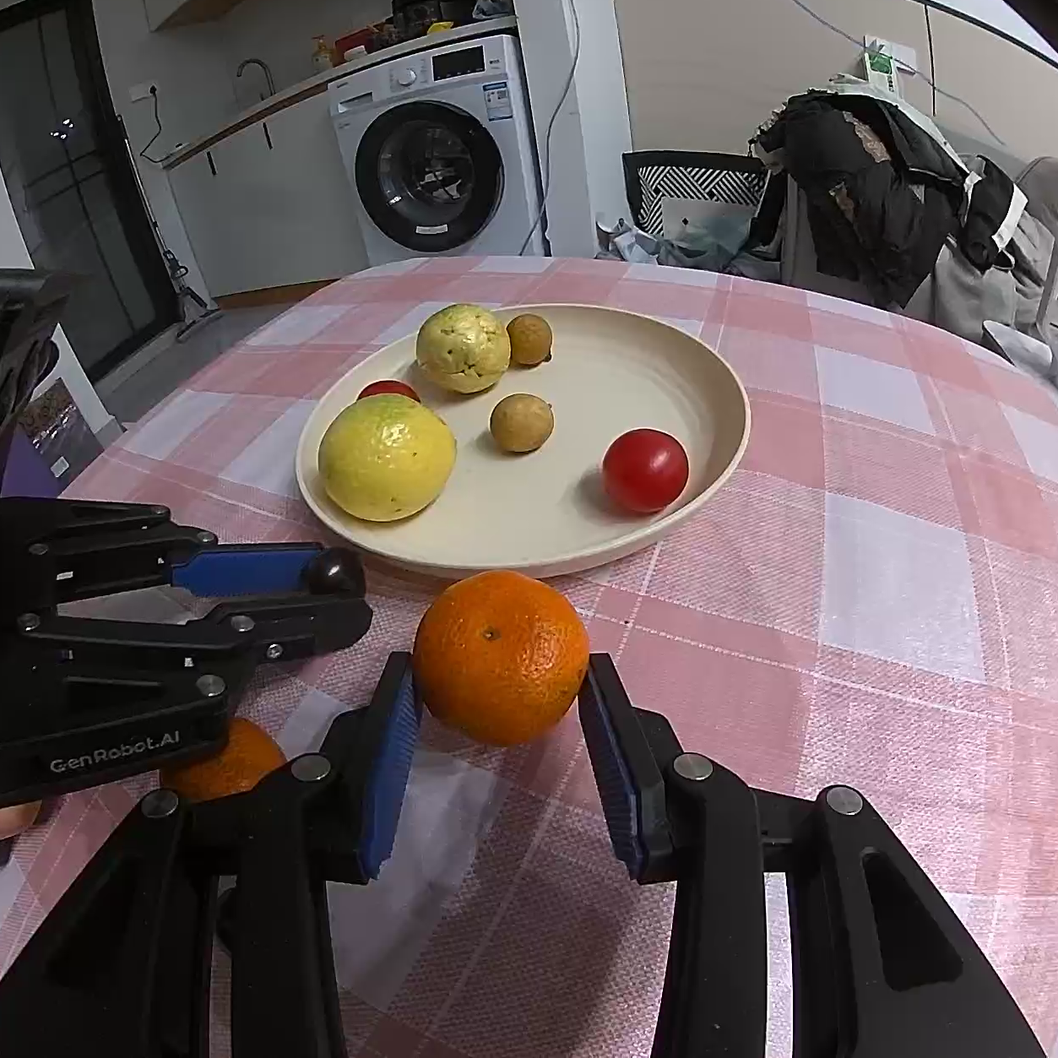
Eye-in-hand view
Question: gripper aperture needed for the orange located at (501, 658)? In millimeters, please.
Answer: 38 millimeters

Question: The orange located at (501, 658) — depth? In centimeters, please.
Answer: 10.5 centimeters

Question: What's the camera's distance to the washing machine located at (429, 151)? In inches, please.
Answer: 47.8 inches

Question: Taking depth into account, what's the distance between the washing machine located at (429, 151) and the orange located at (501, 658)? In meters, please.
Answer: 1.652 meters

